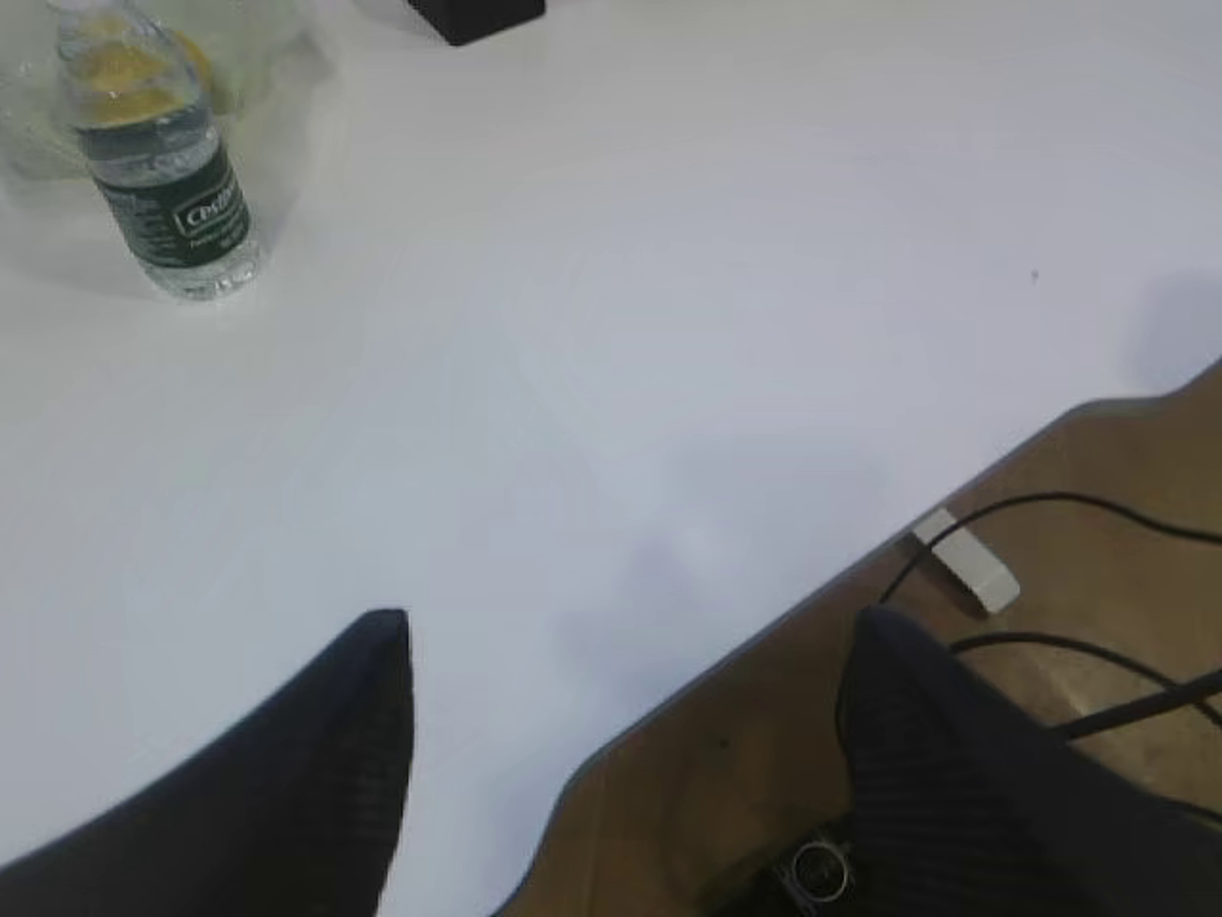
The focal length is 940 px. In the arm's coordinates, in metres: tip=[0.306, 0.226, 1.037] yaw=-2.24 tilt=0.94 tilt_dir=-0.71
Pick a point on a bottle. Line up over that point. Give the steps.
Bottle: at (134, 96)
Going straight down, the gripper lands at: (574, 907)
Error right in the picture ≈ -0.197 m
Error up in the picture ≈ 0.289 m
Picture right, in the arm's axes = (cos(yaw), sin(yaw)) = (cos(-2.24), sin(-2.24)) = (-0.620, -0.784)
Picture up, in the arm's axes = (-sin(yaw), cos(yaw)) = (0.784, -0.620)
Move = error right * picture right + error up * picture up = -0.197 * (-0.620, -0.784) + 0.289 * (0.784, -0.620) = (0.349, -0.025) m
Goal = tip + move = (0.306, 0.226) + (0.349, -0.025) = (0.655, 0.201) m
Distance to move = sqrt(0.349^2 + (-0.025)^2) = 0.350 m
Lined up to begin with (within 0.02 m)? 0.350 >= 0.02, so no
